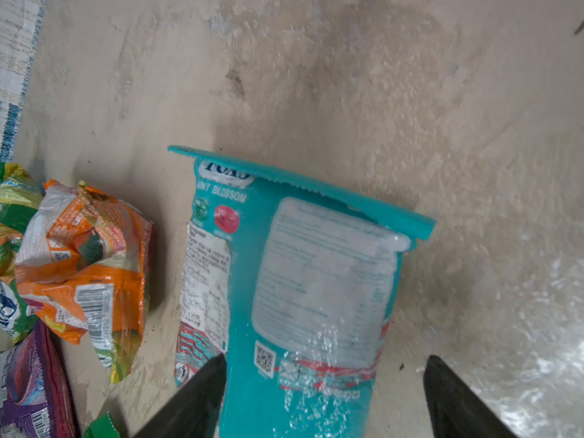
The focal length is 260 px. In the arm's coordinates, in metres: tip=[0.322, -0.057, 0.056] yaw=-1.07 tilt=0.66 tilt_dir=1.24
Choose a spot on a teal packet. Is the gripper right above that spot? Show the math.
Teal packet: at (296, 248)
Where the gripper would land: (333, 361)
Gap right in the picture ≈ -0.015 m
Gap up in the picture ≈ 0.042 m
Picture right, in the arm's axes = (cos(yaw), sin(yaw)) = (cos(-1.07), sin(-1.07)) = (0.480, -0.877)
Picture up, in the arm's axes = (-sin(yaw), cos(yaw)) = (0.877, 0.480)
Move = gap right × picture right + gap up × picture up = -0.015 × (0.480, -0.877) + 0.042 × (0.877, 0.480) = (0.030, 0.033) m
Goal = tip + move = (0.322, -0.057) + (0.030, 0.033) = (0.352, -0.024) m
Distance to move = √(0.030² + 0.033²) = 0.045 m
Lined up (within 0.02 m)? 0.045 ≥ 0.02, so no
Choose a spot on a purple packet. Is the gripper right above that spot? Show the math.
Purple packet: at (20, 380)
Where the gripper would land: (333, 361)
Gap right in the picture ≈ -0.338 m
Gap up in the picture ≈ -0.090 m
Picture right, in the arm's axes = (cos(yaw), sin(yaw)) = (cos(-1.07), sin(-1.07)) = (0.480, -0.877)
Picture up, in the arm's axes = (-sin(yaw), cos(yaw)) = (0.877, 0.480)
Move = gap right × picture right + gap up × picture up = -0.338 × (0.480, -0.877) + (-0.090) × (0.877, 0.480) = (-0.241, 0.253) m
Goal = tip + move = (0.322, -0.057) + (-0.241, 0.253) = (0.081, 0.196) m
Distance to move = √((-0.241)² + 0.253²) = 0.349 m
Lined up (within 0.02 m)? 0.349 ≥ 0.02, so no
